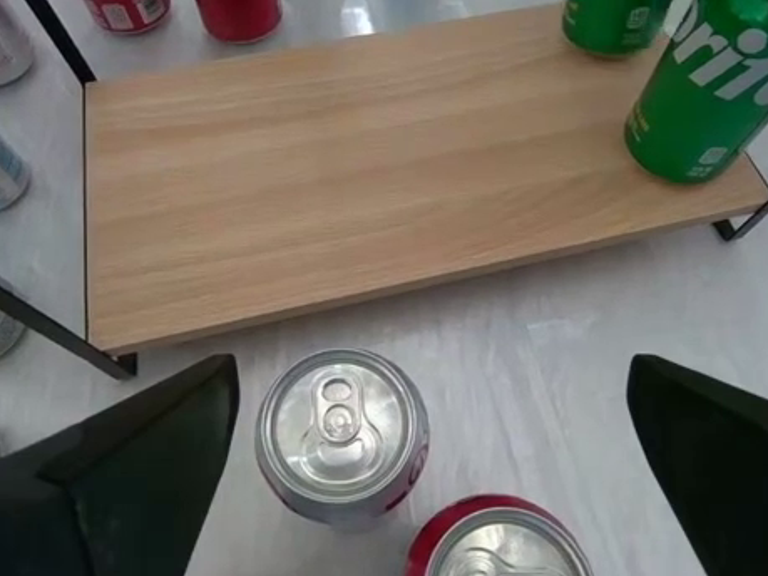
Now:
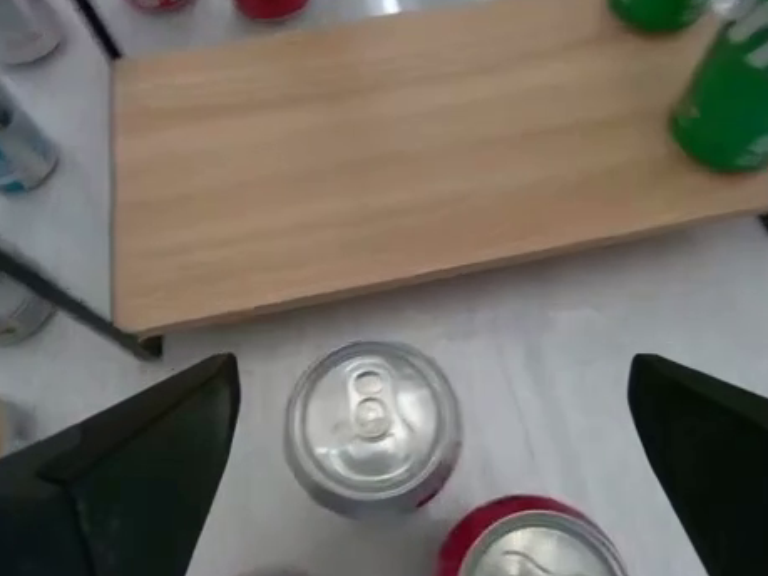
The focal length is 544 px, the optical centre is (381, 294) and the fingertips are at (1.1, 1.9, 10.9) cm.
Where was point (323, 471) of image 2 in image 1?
[295, 477]
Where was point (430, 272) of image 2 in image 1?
[401, 283]
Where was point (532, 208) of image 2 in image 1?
[497, 220]
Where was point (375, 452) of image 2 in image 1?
[344, 457]
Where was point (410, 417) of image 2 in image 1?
[378, 422]
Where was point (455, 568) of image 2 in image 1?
[423, 566]
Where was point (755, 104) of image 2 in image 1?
[700, 119]
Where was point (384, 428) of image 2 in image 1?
[352, 433]
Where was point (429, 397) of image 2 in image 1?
[395, 402]
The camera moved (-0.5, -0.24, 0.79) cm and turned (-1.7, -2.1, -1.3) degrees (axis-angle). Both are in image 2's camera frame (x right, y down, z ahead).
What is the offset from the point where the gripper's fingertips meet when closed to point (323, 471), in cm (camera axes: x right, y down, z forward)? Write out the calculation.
Match in image 1: (295, 477)
Lens distortion: small
Without the rotation = (295, 477) rotated by (1.7, 2.1, 1.3) degrees = (312, 457)
Disparity in y = 457 - 471 = -14 px
Pixels from centre = 457 - 294 = 163 px
Depth = (focal length * move down - pixels from centre * move ahead) / disparity = (544 * (-0.24) - 163 * 0.79) / (-14) = (-130.56 - 128.77) / (-14) = -259.33 / (-14) = 18.5 cm
Right of the camera = (x - centre x) * depth / focal length = (323 - 381) * 18.5 / 544 = -2.0 cm
Down from the camera = (y - centre y) * depth / focal length = (471 - 294) * 18.5 / 544 = 6.0 cm
From the fingertips = (right, down, depth) - fingertips = (-2.0, 6.0, 18.5) - (1.1, 1.9, 10.9) = (-3.1, 4.1, 7.6) cm
Would the fingertips close on that exact spot? no
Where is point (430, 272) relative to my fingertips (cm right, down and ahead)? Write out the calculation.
Match in image 1: (401, 283)
Lens distortion: small
Without the rotation = (401, 283) rotated by (1.7, 2.1, 1.3) degrees = (421, 267)
Disparity in x = 421 - 430 = -9 px, too small to triangulate
Estimated depth ≈ 28.1 cm
Right of the camera = (x - centre x) * depth / focal length = (430 - 381) * 28.1 / 544 = 2.5 cm
Down from the camera = (y - centre y) * depth / focal length = (272 - 294) * 28.1 / 544 = -1.1 cm
From the fingertips = (right, down, depth) - fingertips = (2.5, -1.1, 28.1) - (1.1, 1.9, 10.9) = (1.4, -3.0, 17.2) cm
Would the fingertips close on that exact spot? no
